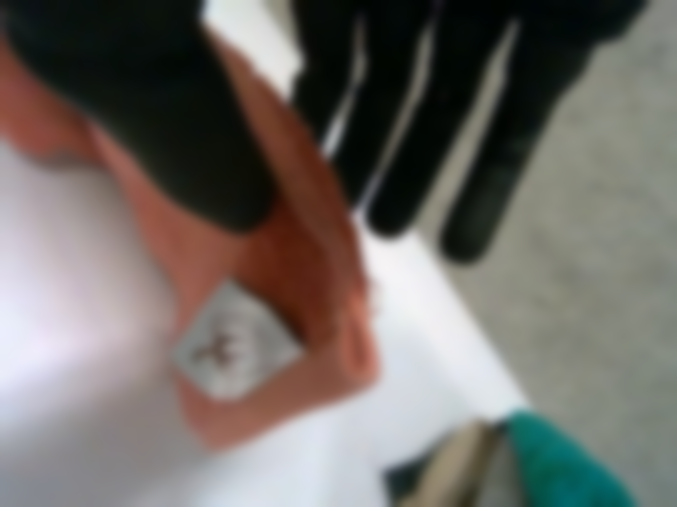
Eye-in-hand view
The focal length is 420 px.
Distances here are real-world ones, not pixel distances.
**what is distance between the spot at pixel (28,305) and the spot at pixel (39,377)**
About 4.4 cm apart.

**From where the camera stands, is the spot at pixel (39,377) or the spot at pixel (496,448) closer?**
Pretty sure it's the spot at pixel (39,377).

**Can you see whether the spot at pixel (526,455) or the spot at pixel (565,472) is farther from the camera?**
The spot at pixel (526,455), it's more distant.

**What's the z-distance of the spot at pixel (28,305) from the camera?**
Looks like 24.4 cm.

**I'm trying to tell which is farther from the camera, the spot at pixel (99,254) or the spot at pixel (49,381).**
The spot at pixel (99,254) is the more distant one.

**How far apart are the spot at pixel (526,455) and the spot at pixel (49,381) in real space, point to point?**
approx 31.1 cm

